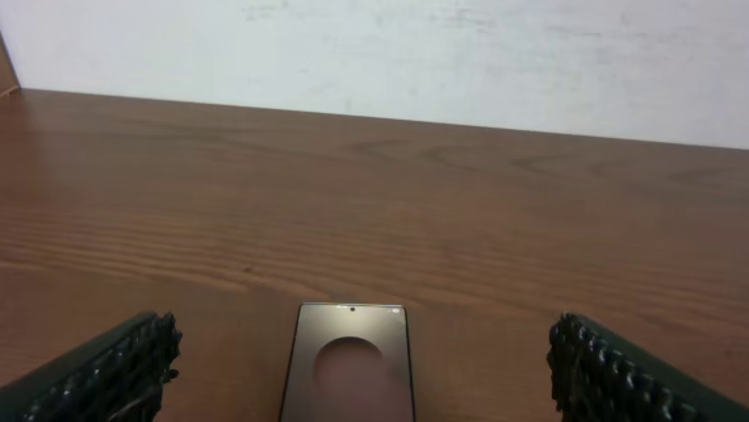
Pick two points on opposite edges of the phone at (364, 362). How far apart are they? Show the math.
Real size ≈ 7.7 cm
Endpoints: (289, 362), (410, 362)
Size in the image = 410 - 289 = 121 px
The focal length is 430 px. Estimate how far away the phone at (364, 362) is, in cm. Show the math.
Depth = focal length · real size / size in the image = 430 · 7.7 / 121 = 27.4 cm
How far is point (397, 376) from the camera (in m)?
0.268
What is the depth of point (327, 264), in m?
0.351
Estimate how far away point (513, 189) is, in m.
0.467
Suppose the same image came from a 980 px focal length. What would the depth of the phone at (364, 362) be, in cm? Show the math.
Depth = focal length · real size / size in the image = 980 · 7.7 / 121 = 62.4 cm
